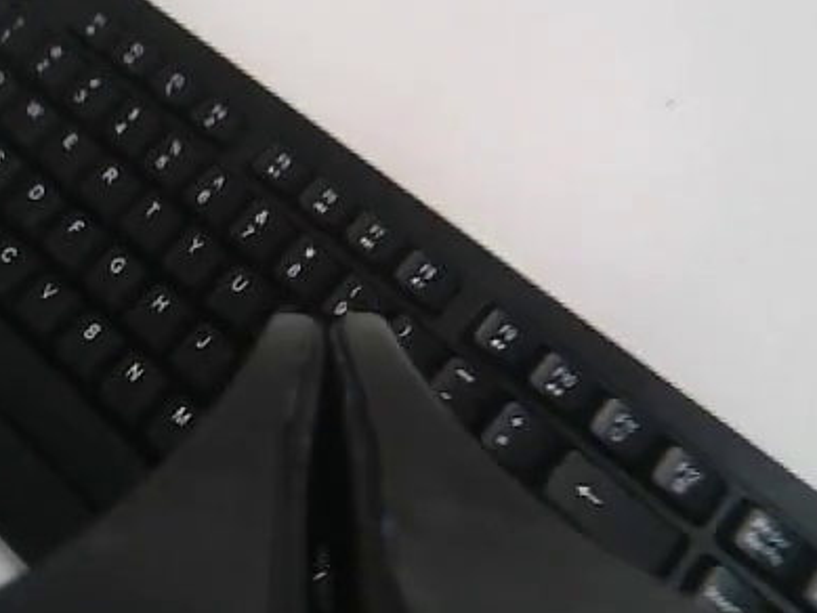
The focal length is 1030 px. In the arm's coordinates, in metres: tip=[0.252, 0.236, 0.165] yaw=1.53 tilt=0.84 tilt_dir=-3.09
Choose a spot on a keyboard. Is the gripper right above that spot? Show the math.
Keyboard: at (49, 219)
Going straight down, the gripper lands at: (372, 587)
Gap right in the image ~ -0.096 m
Gap up in the image ~ 0.102 m
Image right, in the arm's axes = (cos(yaw), sin(yaw)) = (cos(1.53), sin(1.53)) = (0.041, 0.999)
Image up, in the arm's axes = (-sin(yaw), cos(yaw)) = (-0.999, 0.041)
Move = gap right * image right + gap up * image up = -0.096 * (0.041, 0.999) + 0.102 * (-0.999, 0.041) = (-0.106, -0.092) m
Target = tip + move = (0.252, 0.236) + (-0.106, -0.092) = (0.146, 0.144) m
Length of the move = sqrt((-0.106)**2 + (-0.092)**2) = 0.140 m
Lined up (within 0.02 m)? 0.140 >= 0.02, so no
